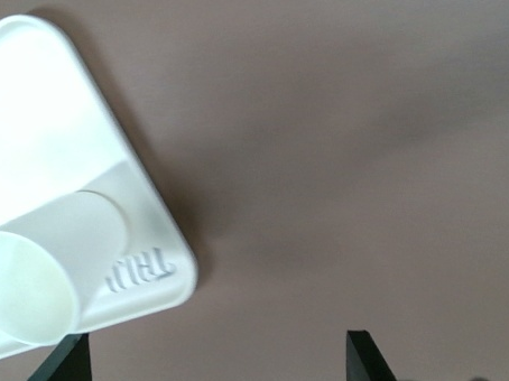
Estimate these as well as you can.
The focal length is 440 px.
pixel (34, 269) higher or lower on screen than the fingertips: higher
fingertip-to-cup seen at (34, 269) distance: 17.3 centimetres
